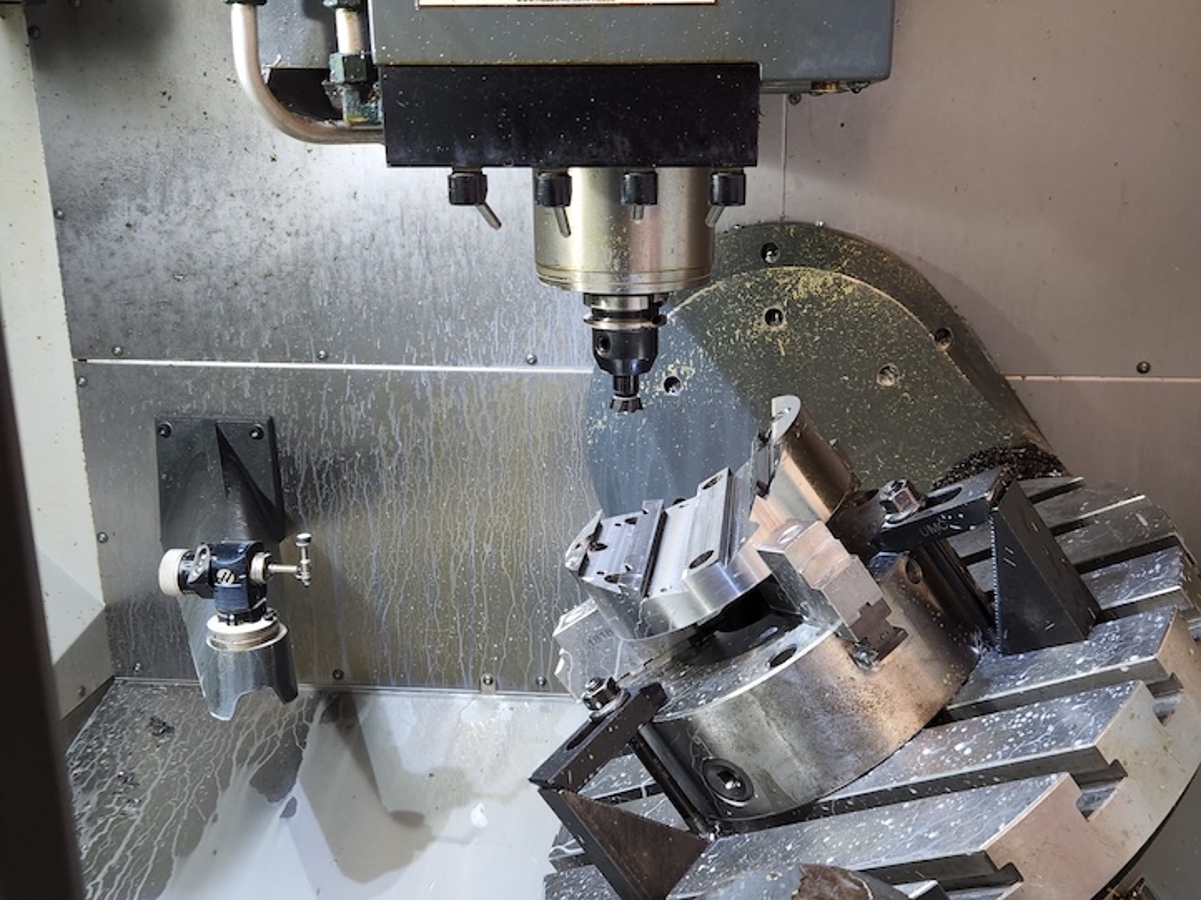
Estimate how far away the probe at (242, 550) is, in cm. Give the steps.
Edge pixels: (223, 418), (226, 721)
Actual size ≈ 29.9 cm
Apparent size = √((226 - 223)² + (721 - 418)²) = 303 px
Focal length ≈ 1180 px
Depth = focal length × actual size / apparent size = 1180 × 29.9 / 303 = 116.4 cm
